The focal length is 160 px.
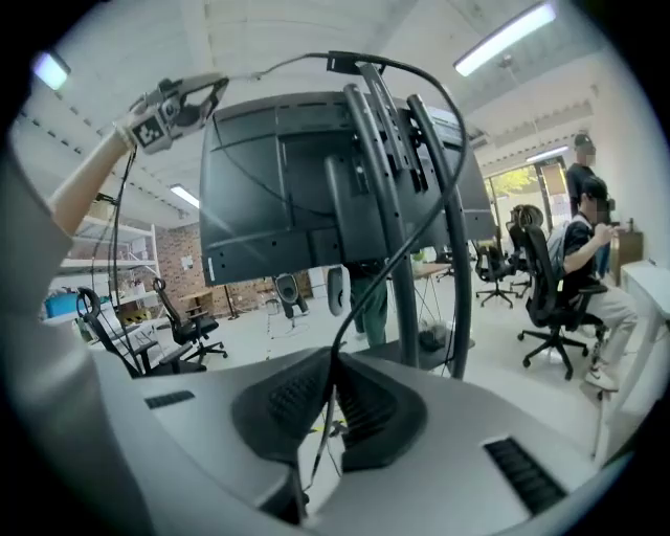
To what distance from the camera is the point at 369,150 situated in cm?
32.0

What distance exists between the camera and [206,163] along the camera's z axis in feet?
1.259

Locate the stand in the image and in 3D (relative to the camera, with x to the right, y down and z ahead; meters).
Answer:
(391, 200), at (0.124, -0.139, 0.320)

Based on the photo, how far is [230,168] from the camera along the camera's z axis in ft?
1.289

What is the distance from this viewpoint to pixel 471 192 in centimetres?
50.8

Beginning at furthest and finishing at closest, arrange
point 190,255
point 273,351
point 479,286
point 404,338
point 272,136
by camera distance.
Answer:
point 190,255, point 479,286, point 273,351, point 272,136, point 404,338

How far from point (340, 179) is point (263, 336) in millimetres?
2573

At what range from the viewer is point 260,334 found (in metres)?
2.332

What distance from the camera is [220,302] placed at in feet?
11.099

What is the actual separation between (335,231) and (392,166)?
0.265m

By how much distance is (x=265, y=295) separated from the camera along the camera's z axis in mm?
3669

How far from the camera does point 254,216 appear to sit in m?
0.407

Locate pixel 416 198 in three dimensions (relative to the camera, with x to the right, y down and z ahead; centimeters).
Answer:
(25.4, -20.3, 43.5)

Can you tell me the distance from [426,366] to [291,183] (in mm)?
723

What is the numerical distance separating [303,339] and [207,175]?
2.121 m

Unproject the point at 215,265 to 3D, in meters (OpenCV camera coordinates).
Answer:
(-0.333, 0.003, 0.383)

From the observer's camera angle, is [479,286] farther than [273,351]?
Yes

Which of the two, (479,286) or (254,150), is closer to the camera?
(254,150)

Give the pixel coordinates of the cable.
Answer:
[431, 217]
